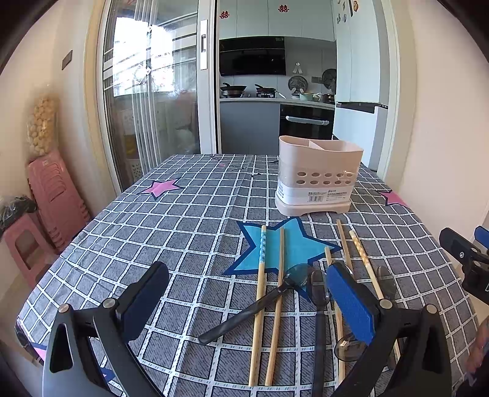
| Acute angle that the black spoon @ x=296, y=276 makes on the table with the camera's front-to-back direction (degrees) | 48 |
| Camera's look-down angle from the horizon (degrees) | 29 |
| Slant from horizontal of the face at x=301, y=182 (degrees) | 88 |
